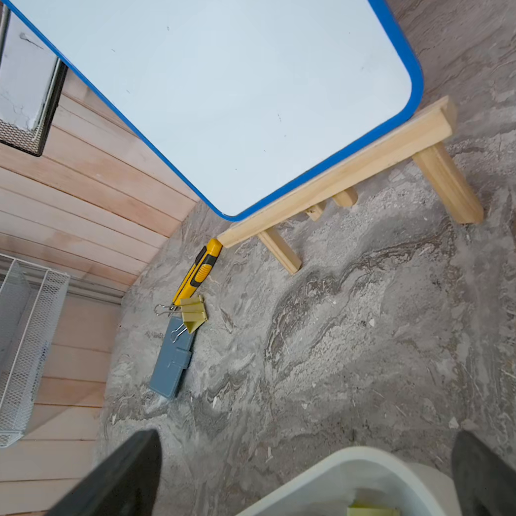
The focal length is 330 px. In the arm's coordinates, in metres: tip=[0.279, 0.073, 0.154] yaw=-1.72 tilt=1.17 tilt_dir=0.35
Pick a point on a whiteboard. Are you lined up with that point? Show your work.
Whiteboard: pixel (257, 69)
Going straight down, the gripper lands at: (505, 448)
Offset right in the image: about -0.037 m
Offset up in the image: about 0.192 m
Image right, in the arm's axes = (cos(yaw), sin(yaw)) = (cos(-1.72), sin(-1.72)) = (-0.149, -0.989)
Image up, in the arm's axes = (-sin(yaw), cos(yaw)) = (0.989, -0.149)
Move = offset right * image right + offset up * image up = -0.037 * (-0.149, -0.989) + 0.192 * (0.989, -0.149) = (0.195, 0.008) m
New position = tip + move = (0.279, 0.073) + (0.195, 0.008) = (0.474, 0.081) m
Distance to move = sqrt(0.195^2 + 0.008^2) = 0.195 m
Lined up (within 0.02 m)? 0.195 >= 0.02, so no
